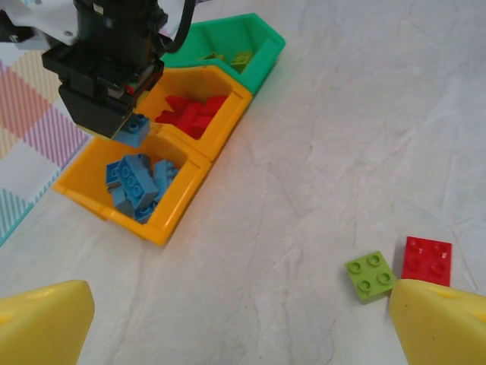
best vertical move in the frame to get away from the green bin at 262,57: down
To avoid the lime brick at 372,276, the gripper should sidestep left.
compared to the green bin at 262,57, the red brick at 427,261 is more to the right in this shot.
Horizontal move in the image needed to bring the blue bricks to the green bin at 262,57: right.
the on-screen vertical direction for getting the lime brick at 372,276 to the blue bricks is up
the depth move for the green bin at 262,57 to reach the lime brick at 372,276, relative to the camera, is closer
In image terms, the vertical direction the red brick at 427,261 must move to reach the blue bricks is up.
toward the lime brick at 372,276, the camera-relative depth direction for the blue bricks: closer
